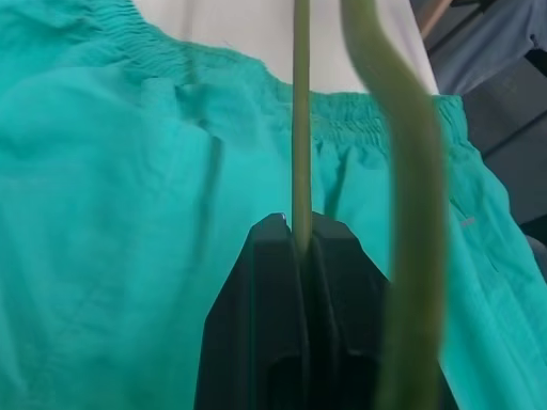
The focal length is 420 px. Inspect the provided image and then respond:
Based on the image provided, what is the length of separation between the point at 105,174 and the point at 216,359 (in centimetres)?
10.1

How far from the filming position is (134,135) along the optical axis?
0.493 ft

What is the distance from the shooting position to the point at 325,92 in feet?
0.785

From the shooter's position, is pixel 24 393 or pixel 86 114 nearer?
pixel 24 393

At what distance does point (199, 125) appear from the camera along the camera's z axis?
0.168 meters

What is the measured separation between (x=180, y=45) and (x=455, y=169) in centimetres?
15.7

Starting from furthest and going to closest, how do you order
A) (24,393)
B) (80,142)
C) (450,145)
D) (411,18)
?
(411,18)
(450,145)
(80,142)
(24,393)

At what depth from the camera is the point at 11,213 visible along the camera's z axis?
5.06 inches

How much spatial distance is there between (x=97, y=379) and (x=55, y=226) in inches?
1.91

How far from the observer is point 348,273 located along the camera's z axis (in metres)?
0.070

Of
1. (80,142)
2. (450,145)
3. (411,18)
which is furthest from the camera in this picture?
(411,18)

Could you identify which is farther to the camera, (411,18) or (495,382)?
(411,18)

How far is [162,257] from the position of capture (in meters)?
0.133

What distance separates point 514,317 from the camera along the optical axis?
18.1 cm

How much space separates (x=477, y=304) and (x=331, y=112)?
11.8cm

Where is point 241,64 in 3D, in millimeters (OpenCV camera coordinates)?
(-17, -74, 218)

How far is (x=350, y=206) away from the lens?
0.184 m

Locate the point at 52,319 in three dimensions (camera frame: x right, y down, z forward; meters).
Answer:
(-0.063, 0.033, 0.118)

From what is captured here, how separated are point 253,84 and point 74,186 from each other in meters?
0.105

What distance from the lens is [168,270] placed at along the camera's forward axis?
0.132 metres

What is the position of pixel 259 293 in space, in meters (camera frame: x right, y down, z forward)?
(-0.002, 0.014, 0.068)

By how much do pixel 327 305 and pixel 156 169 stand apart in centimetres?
9.8
